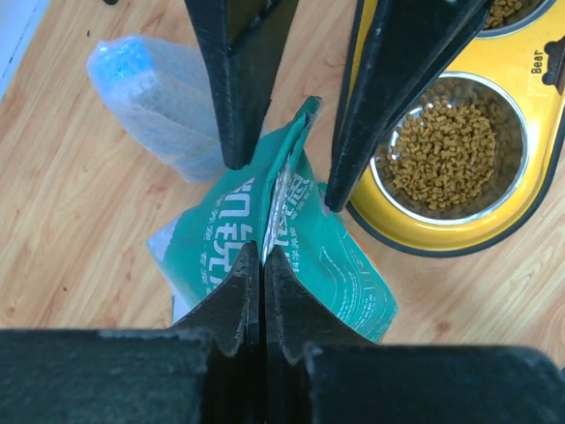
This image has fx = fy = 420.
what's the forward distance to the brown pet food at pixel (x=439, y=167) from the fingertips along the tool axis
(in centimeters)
20.5 centimeters
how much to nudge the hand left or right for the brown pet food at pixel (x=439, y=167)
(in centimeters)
17.0 centimeters to the right
